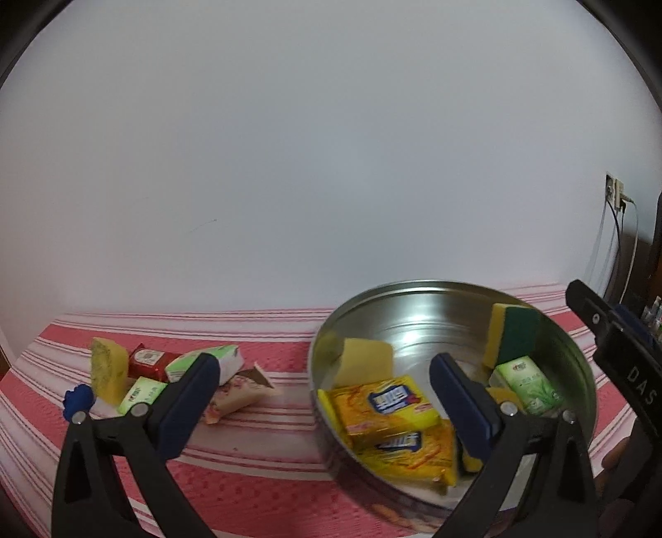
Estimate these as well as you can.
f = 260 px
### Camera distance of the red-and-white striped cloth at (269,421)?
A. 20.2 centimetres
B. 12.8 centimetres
A.

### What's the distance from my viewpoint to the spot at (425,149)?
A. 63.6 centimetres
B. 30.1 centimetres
B.

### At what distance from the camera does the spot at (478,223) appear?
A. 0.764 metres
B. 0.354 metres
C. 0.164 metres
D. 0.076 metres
B.

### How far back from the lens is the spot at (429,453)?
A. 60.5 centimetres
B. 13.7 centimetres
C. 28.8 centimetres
B.

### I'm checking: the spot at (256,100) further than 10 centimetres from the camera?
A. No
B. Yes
B.

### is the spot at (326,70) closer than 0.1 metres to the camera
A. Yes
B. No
B.

